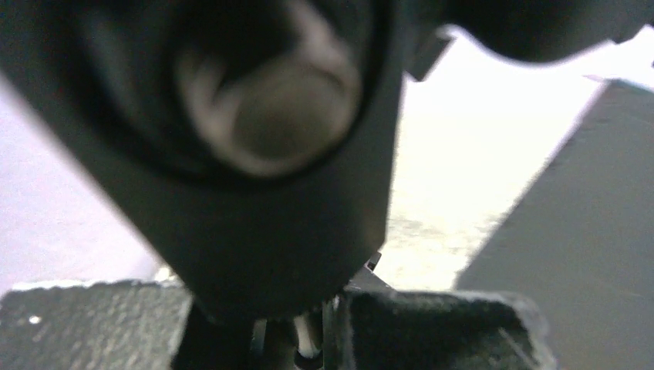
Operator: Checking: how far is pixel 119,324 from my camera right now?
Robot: 31 millimeters
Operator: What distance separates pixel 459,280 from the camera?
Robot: 419 millimeters
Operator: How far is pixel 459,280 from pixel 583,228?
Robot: 150 millimeters
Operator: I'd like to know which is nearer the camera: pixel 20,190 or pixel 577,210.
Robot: Pixel 20,190
